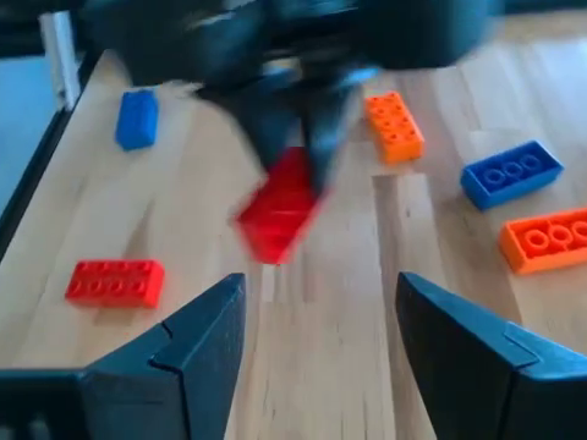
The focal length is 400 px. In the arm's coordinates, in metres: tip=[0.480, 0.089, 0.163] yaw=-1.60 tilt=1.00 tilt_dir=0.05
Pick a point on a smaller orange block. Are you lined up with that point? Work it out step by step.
Smaller orange block: at (393, 122)
Where the gripper would land if it went straight down: (340, 410)
Gap right in the image ≈ 0.063 m
Gap up in the image ≈ 0.220 m
Image right, in the arm's axes = (cos(yaw), sin(yaw)) = (cos(-1.60), sin(-1.60)) = (-0.029, -1.000)
Image up, in the arm's axes = (-sin(yaw), cos(yaw)) = (1.000, -0.029)
Move = gap right * image right + gap up * image up = 0.063 * (-0.029, -1.000) + 0.220 * (1.000, -0.029) = (0.218, -0.069) m
Target = tip + move = (0.480, 0.089) + (0.218, -0.069) = (0.698, 0.020) m
Length of the move = sqrt(0.218^2 + (-0.069)^2) = 0.229 m
Lined up (within 0.02 m)? 0.229 >= 0.02, so no
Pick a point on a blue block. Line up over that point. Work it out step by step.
Blue block: at (520, 170)
Where the gripper would land if it went straight down: (340, 410)
Gap right in the image ≈ 0.148 m
Gap up in the image ≈ 0.158 m
Image right, in the arm's axes = (cos(yaw), sin(yaw)) = (cos(-1.60), sin(-1.60)) = (-0.029, -1.000)
Image up, in the arm's axes = (-sin(yaw), cos(yaw)) = (1.000, -0.029)
Move = gap right * image right + gap up * image up = 0.148 * (-0.029, -1.000) + 0.158 * (1.000, -0.029) = (0.154, -0.153) m
Target = tip + move = (0.480, 0.089) + (0.154, -0.153) = (0.634, -0.064) m
Length of the move = sqrt(0.154^2 + (-0.153)^2) = 0.217 m
Lined up to begin with (within 0.02 m)? 0.217 >= 0.02, so no
